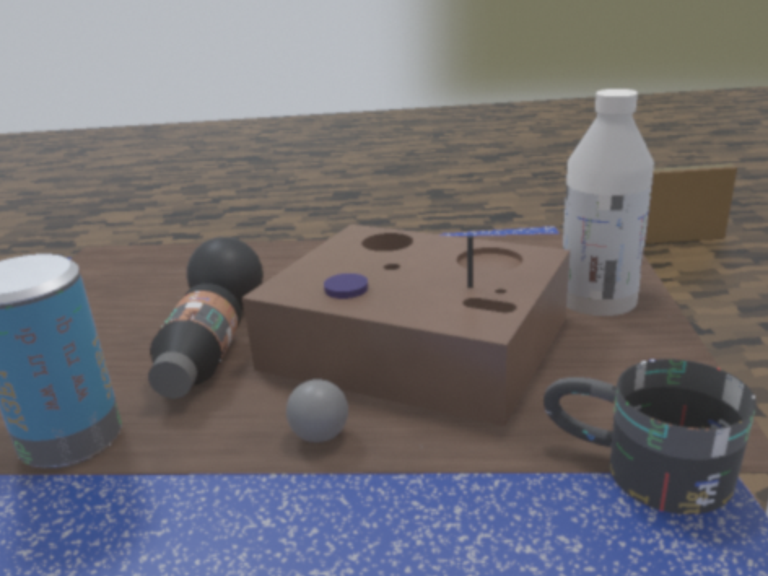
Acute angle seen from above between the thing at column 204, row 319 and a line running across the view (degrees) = 87
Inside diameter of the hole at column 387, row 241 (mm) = 45
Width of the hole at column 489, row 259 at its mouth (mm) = 52
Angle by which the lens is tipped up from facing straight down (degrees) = 66
